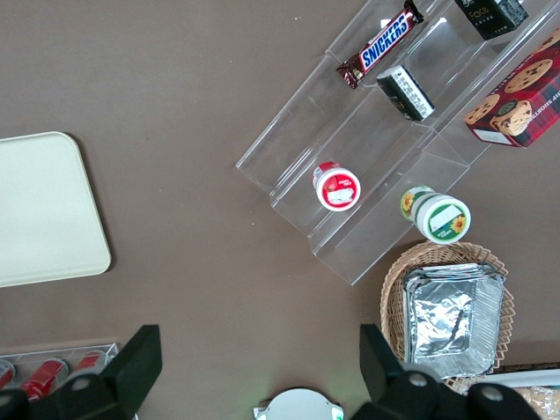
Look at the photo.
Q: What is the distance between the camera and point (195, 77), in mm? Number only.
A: 554
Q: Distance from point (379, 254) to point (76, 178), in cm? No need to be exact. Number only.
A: 51
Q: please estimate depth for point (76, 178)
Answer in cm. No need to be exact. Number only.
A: 59
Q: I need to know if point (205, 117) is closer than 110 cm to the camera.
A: yep
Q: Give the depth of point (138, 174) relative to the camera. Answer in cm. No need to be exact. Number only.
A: 60
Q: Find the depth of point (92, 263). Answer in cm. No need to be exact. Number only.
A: 64
